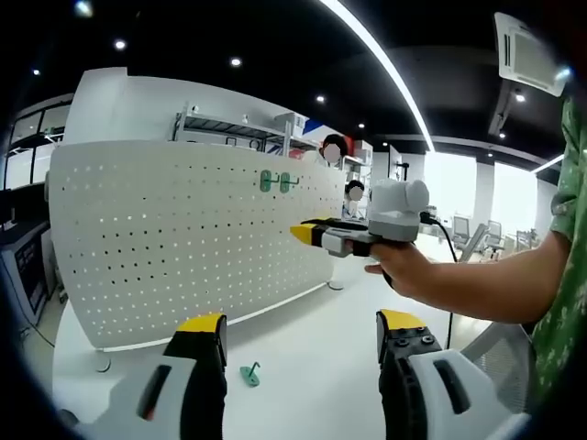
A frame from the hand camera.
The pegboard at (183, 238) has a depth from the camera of 0.28m.
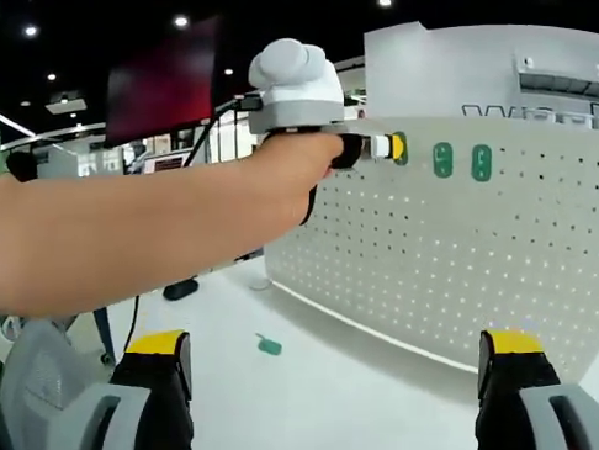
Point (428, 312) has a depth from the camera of 0.35m.
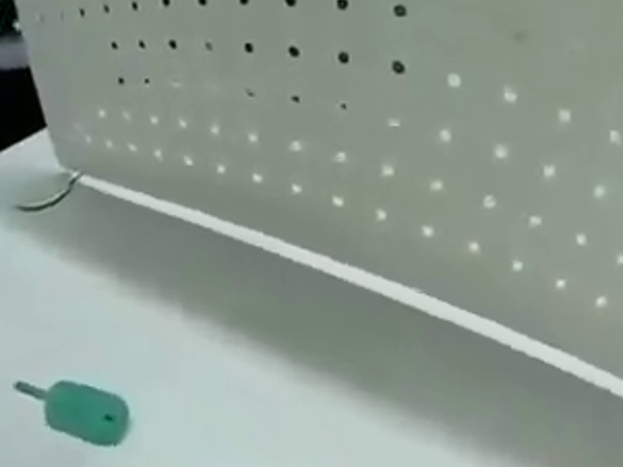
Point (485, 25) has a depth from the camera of 0.16m.
